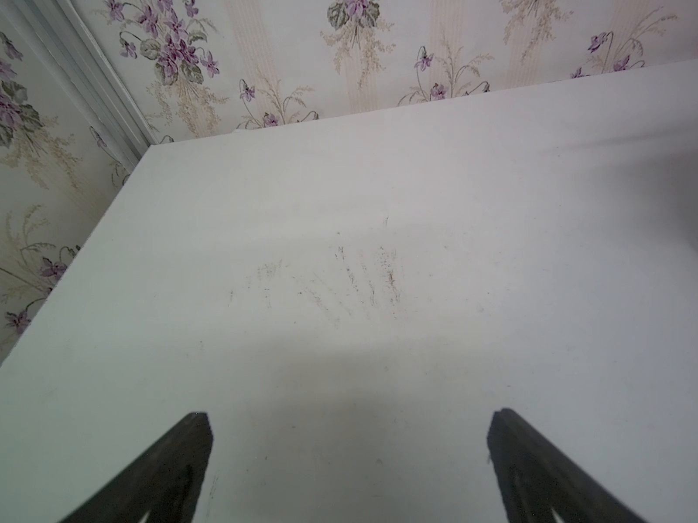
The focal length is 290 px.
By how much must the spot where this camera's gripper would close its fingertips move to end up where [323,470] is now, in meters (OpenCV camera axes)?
(-0.014, 0.052, 0.058)

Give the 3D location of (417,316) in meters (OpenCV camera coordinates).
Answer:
(0.046, 0.035, 0.198)

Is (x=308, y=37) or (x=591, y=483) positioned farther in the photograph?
(x=308, y=37)

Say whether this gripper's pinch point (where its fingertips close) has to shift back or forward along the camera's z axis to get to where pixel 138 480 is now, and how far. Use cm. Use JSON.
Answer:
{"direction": "back", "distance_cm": 2.9}

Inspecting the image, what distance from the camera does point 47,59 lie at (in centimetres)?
31.6

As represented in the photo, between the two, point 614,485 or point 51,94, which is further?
point 51,94

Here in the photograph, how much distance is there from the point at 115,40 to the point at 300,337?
1.324ft

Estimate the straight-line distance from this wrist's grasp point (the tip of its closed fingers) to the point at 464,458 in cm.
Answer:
8.9

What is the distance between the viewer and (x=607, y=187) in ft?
0.794

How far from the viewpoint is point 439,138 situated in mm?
320

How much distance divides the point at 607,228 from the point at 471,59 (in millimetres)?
268

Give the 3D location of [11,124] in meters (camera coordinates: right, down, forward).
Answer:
(-0.326, -0.124, 0.282)

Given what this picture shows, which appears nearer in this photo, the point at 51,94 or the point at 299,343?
the point at 299,343

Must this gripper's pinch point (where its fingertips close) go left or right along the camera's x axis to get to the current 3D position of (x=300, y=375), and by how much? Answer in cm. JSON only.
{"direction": "left", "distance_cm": 3.1}

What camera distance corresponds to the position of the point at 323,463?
155mm

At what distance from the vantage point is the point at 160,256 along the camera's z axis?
270mm

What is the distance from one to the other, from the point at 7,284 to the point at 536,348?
1.425ft

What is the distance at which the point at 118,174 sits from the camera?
385 mm

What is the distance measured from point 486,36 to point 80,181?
0.509 m

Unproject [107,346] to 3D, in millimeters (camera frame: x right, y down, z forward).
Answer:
(-179, 59, 220)

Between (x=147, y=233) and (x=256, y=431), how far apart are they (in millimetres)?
224

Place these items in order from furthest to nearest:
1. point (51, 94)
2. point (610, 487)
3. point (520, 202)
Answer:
point (51, 94) → point (520, 202) → point (610, 487)

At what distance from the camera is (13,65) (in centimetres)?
28.8

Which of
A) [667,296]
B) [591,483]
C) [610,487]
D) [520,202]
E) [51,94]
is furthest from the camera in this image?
[51,94]

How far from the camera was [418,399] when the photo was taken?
0.548 ft

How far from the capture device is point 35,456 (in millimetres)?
179

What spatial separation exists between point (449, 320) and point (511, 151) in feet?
0.637
